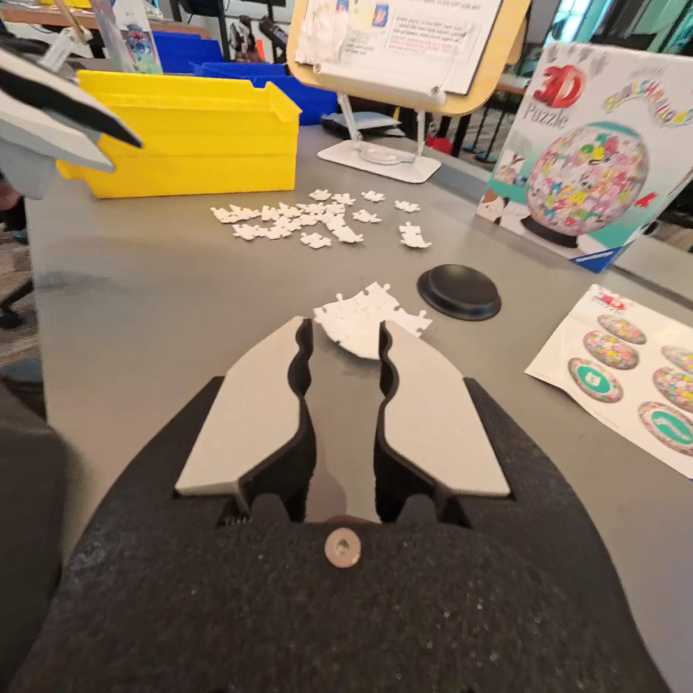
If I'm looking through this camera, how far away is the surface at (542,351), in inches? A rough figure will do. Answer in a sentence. From where the picture was taken, the surface at (542,351) is about 11 in away.
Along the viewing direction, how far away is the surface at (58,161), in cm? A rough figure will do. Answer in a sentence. The estimated depth of the surface at (58,161) from the camera is 34 cm.
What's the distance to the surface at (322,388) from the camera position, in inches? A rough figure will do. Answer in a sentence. The camera sees the surface at (322,388) at a depth of 9 in.
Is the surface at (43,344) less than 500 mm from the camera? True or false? True
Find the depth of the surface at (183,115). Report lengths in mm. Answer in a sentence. The camera is separated from the surface at (183,115) by 346 mm.
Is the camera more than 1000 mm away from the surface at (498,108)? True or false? True
